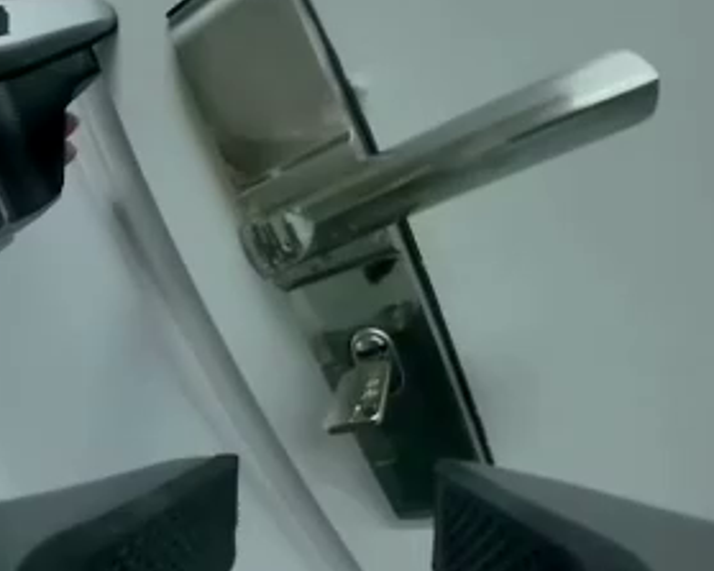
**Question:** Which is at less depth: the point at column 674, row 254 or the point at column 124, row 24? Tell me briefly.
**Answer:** The point at column 674, row 254.

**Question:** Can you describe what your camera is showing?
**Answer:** I see a pale door with a shiny metal lever handle on a long plate and a key in the lock below it, with two dark gripper jaws at the bottom of the view.

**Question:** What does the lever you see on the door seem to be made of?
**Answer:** It seems to be made of shiny, silver-coloured metal.

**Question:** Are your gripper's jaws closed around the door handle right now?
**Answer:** No, the jaws are apart and not holding the handle.

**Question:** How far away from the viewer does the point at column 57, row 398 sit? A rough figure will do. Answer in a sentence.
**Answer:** Its depth is about 13 inches.

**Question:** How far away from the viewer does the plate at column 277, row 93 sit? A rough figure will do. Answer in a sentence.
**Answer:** I'd say 7 inches.

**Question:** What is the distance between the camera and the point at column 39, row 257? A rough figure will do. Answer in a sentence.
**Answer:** It's roughly 13 inches from the lens.

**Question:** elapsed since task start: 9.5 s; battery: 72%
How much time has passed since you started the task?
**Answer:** 9.5 seconds have passed since I started the task.

